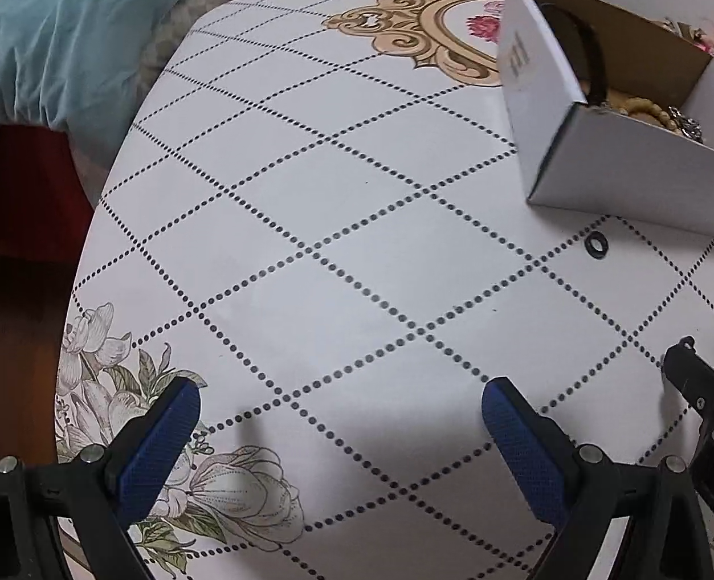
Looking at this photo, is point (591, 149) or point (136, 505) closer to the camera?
point (136, 505)

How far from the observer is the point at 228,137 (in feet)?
0.626

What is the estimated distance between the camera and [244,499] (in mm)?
129

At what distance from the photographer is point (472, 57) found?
193mm

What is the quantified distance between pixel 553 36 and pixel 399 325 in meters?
0.144

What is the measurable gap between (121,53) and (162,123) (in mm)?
95

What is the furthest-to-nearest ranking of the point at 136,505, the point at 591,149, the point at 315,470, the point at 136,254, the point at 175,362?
the point at 136,254 > the point at 175,362 > the point at 315,470 > the point at 591,149 > the point at 136,505

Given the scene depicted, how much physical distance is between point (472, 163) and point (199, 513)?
22.0 centimetres

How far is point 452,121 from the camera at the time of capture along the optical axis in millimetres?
176

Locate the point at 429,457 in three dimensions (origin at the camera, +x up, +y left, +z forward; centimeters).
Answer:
(-6.8, -3.0, 12.8)

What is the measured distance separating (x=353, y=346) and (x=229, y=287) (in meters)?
0.066

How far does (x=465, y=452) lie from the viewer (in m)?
0.127

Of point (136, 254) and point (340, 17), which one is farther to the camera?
point (340, 17)

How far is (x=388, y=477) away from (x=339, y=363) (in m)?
0.052

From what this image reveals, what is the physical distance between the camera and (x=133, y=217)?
181 millimetres

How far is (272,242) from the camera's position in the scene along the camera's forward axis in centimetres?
16.4

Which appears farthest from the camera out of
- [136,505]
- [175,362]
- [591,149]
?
[175,362]

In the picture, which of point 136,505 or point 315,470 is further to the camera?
point 315,470

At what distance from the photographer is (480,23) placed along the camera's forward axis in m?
0.207

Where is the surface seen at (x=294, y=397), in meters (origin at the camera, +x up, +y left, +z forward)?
(-0.046, 0.026, 0.141)

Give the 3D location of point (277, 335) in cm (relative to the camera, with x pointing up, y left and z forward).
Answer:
(-2.0, 3.5, 15.0)

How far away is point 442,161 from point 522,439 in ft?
0.448

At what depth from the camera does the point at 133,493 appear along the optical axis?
2.35 inches
